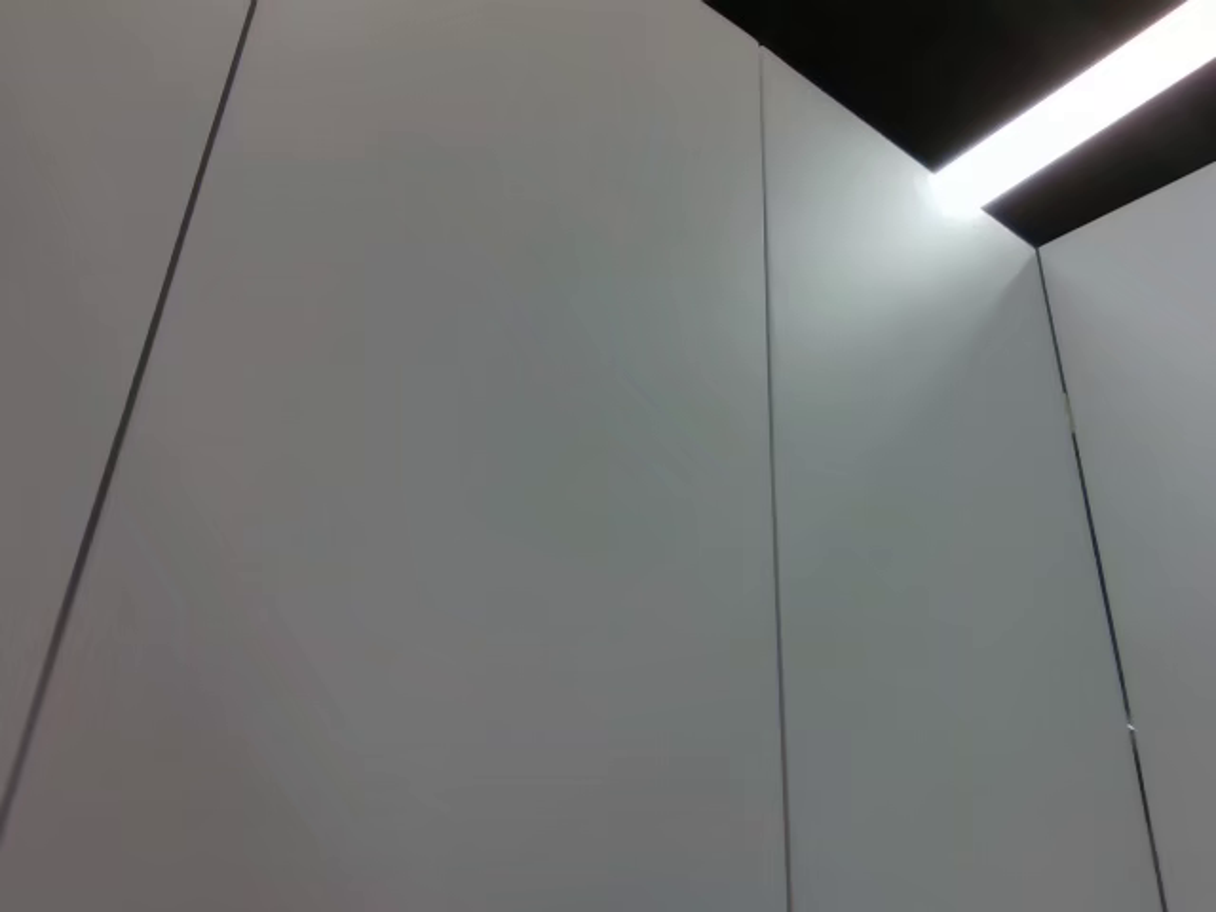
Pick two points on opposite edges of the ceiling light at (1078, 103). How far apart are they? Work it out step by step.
Actual size ≈ 14.5 cm
Endpoints: (1066, 83), (1097, 131)
Size in the image = √((1097 - 1066)² + (131 - 83)²) = 57 px
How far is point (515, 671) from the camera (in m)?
0.58
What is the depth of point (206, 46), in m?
0.60
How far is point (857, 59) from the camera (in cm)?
288.7
